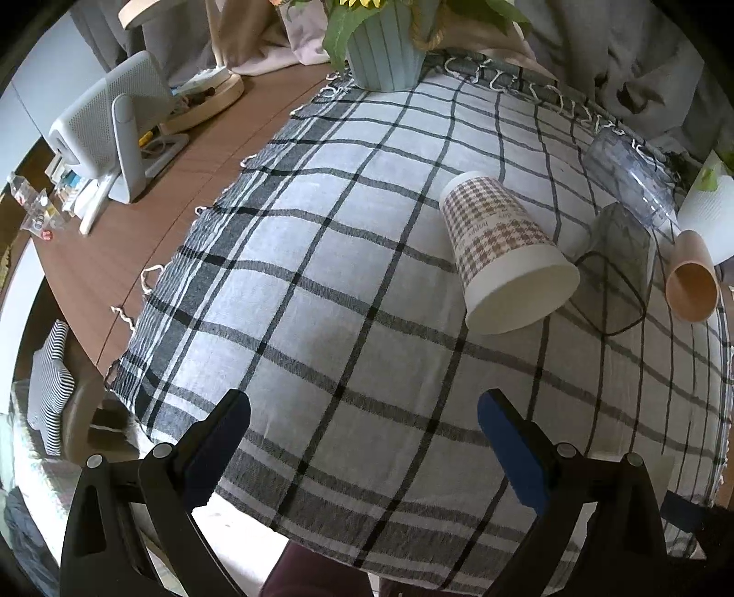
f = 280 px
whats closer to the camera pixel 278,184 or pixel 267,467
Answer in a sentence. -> Checking pixel 278,184 against pixel 267,467, the one with less depth is pixel 267,467.
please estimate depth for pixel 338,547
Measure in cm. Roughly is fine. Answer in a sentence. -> From the viewpoint of this photo, pixel 338,547 is 13 centimeters away.
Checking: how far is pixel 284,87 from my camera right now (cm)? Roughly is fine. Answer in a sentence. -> Looking through the camera, pixel 284,87 is about 35 centimeters away.
